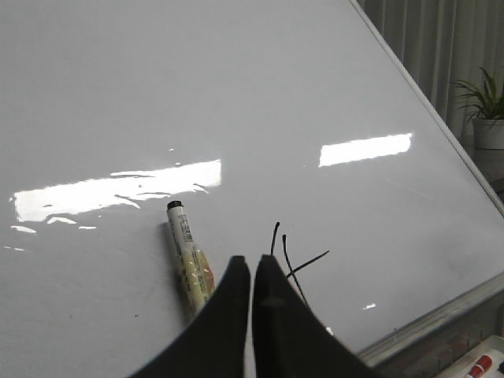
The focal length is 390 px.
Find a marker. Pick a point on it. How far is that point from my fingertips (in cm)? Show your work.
Where the fingertips would meet: pixel (251, 283), depth ≈ 11.6 cm
Marker: pixel (197, 276), depth ≈ 31.8 cm
Ahead = object depth - fingertip depth = 31.8 - 11.6 = 20.2 cm
Right of the fingertips ≈ -4.5 cm
Down from the fingertips ≈ 5.1 cm
Straight-line distance = √(ahead² + right² + down²) = √(20.2² + (-4.5)² + 5.1²) = 21.3 cm
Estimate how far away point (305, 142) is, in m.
0.497
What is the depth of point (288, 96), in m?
0.531
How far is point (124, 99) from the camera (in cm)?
40.2
